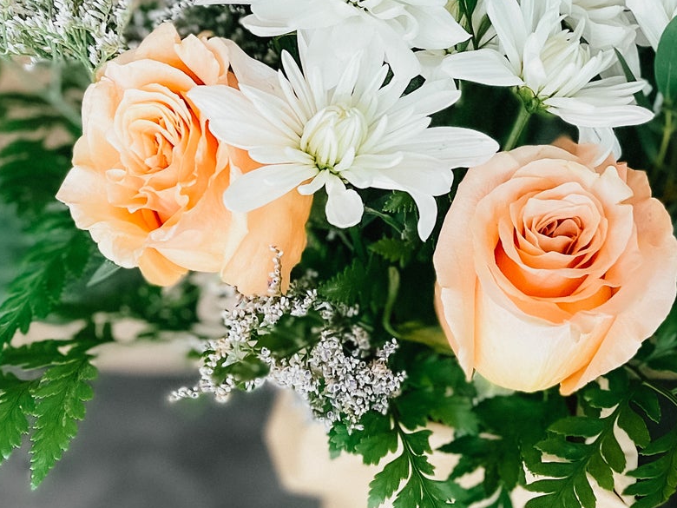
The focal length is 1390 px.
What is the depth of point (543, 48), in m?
0.318
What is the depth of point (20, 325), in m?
0.345
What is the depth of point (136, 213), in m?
0.320
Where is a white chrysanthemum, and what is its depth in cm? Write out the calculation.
Pixel: (339, 132)
Opposite edges: (200, 106), (494, 153)
Size in the image = √((494 - 200)² + (153 - 106)²) = 298 px
Real size ≈ 6.7 cm
Depth = focal length × real size / size in the image = 1390 × 6.7 / 298 = 31.3 cm
